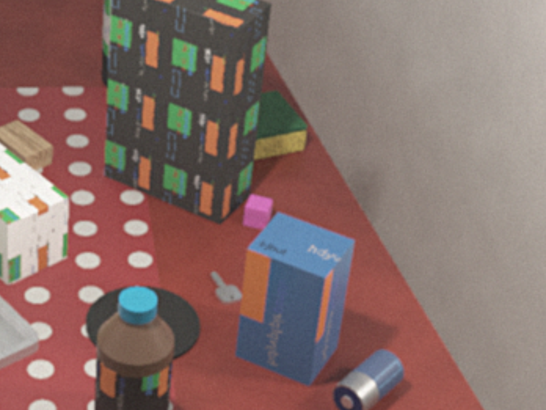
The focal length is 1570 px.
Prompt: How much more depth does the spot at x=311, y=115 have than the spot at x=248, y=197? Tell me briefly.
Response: My estimate is 2.3 feet.

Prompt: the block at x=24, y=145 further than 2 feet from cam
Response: yes

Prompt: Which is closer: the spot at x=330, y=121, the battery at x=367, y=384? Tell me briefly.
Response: the battery at x=367, y=384

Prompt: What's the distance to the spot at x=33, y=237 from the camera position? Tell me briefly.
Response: The depth is 4.7 feet.

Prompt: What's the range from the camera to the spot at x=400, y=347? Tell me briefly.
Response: The spot at x=400, y=347 sits about 4.7 feet away.

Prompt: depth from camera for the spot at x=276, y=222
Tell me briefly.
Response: Approximately 4.4 feet.

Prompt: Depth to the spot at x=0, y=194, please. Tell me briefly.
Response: Looks like 4.7 feet.

